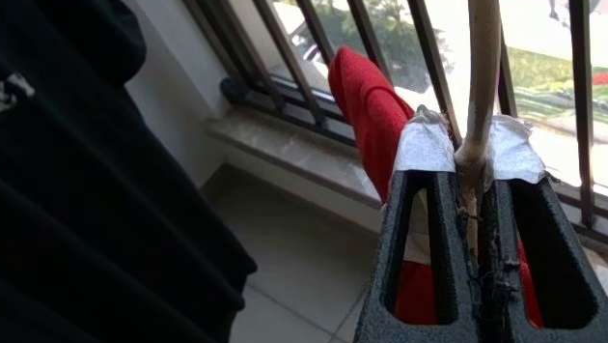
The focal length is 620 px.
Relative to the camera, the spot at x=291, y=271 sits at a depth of 166.0 cm.
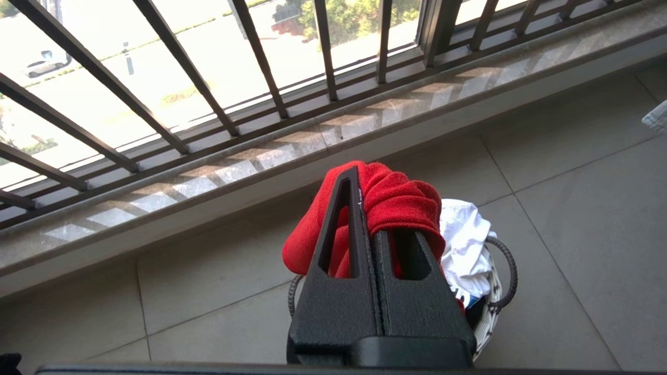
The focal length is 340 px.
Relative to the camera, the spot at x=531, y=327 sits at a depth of 94.9 cm.
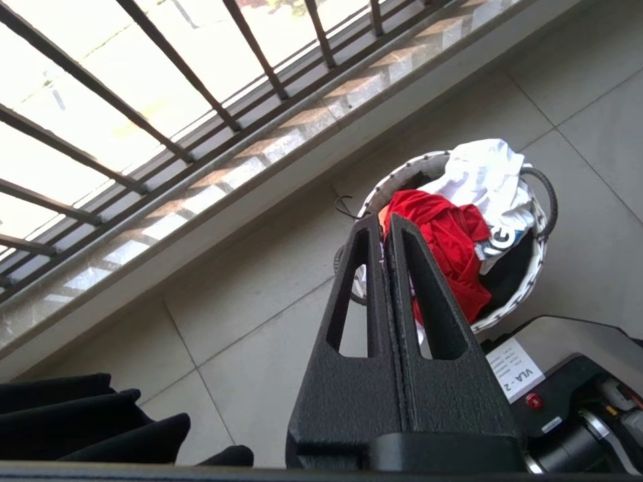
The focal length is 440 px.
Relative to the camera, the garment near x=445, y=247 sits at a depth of 77.5 cm.
